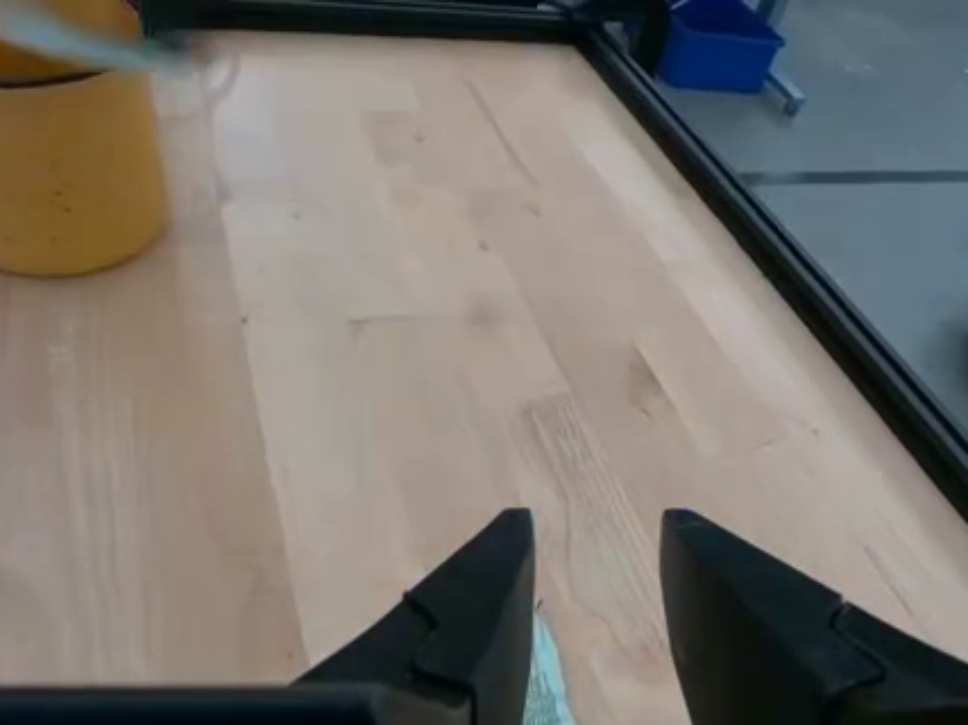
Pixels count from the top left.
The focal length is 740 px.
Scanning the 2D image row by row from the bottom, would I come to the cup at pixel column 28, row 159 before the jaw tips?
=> no
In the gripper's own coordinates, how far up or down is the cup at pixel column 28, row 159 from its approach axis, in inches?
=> up by 1.9 inches
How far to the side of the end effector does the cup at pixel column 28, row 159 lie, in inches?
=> left by 8.0 inches
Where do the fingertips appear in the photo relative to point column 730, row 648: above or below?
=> above
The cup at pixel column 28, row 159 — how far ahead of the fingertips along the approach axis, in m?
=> roughly 0.205 metres
